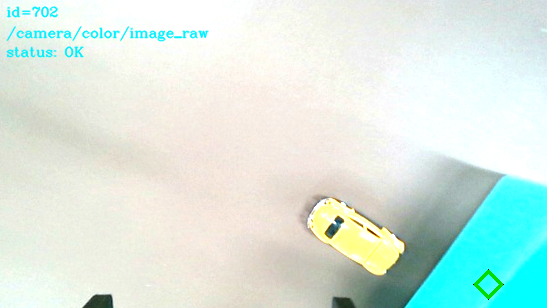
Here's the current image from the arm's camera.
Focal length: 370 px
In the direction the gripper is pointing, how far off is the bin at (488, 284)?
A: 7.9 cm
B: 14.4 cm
B
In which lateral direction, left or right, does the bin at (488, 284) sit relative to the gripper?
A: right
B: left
A
